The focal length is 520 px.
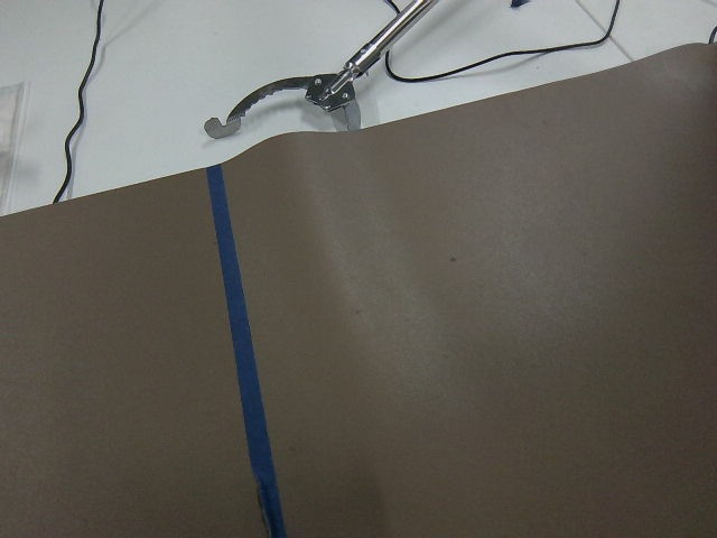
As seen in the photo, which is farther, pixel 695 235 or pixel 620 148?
pixel 620 148

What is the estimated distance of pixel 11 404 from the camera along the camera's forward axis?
0.861 ft

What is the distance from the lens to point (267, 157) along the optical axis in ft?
1.11

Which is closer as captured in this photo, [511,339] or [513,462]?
[513,462]

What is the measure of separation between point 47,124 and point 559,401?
54.8cm

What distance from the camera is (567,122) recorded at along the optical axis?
1.113ft

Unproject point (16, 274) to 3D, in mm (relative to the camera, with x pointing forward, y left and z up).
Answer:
(305, 202, -1)

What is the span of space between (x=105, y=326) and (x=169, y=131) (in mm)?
294

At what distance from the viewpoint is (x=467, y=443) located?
0.776ft

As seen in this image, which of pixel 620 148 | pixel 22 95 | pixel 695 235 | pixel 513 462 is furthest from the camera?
pixel 22 95

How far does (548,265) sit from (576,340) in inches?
1.77

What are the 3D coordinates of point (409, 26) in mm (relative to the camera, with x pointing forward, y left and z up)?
(538, -52, 254)

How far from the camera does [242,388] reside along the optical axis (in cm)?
25.8

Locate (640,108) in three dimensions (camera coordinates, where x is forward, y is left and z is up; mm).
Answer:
(341, -185, 108)

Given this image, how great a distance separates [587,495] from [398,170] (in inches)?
8.03

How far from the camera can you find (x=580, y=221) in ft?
0.97

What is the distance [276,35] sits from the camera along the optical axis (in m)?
0.59

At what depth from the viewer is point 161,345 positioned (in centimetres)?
27.4

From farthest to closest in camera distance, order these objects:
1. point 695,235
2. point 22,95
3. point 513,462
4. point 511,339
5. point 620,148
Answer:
point 22,95
point 620,148
point 695,235
point 511,339
point 513,462

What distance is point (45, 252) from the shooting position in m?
0.31

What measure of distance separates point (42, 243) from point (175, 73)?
0.32 m

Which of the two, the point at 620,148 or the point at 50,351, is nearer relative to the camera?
the point at 50,351

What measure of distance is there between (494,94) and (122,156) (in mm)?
369
